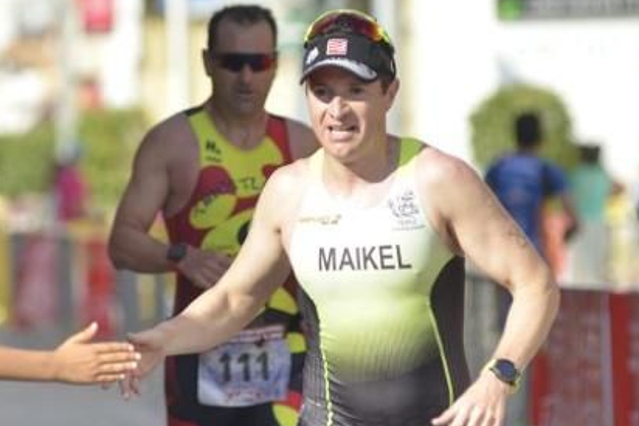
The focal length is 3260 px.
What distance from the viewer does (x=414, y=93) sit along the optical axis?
53.6 meters

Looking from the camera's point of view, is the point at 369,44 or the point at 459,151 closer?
the point at 369,44

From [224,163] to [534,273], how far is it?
2.42 m

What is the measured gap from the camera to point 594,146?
3420cm

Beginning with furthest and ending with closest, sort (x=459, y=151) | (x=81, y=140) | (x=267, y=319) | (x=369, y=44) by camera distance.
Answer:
(x=81, y=140)
(x=459, y=151)
(x=267, y=319)
(x=369, y=44)

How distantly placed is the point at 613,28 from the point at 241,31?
42.7m

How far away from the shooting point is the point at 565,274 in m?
32.7

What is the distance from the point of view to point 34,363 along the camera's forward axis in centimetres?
726

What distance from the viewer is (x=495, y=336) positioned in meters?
15.8

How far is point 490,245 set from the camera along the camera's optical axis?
736 centimetres

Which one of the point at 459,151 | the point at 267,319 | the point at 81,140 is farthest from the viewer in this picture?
the point at 81,140

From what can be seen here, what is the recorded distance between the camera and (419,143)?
7.63 meters

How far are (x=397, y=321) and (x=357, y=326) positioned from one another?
9 cm

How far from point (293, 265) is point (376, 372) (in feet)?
1.09

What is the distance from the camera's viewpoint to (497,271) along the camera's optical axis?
7430mm

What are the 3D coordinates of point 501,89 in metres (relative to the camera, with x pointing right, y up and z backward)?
(2.49, 1.70, -44.88)

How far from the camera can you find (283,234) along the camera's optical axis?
7.65 m

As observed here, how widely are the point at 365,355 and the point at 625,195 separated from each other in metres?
38.3

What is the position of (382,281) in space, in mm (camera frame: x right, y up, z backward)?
(142, -155, -7400)

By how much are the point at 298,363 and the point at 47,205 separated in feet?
167

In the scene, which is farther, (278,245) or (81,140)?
(81,140)

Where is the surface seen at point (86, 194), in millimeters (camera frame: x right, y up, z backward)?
(-3292, 264, -45965)

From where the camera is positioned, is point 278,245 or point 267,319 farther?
point 267,319
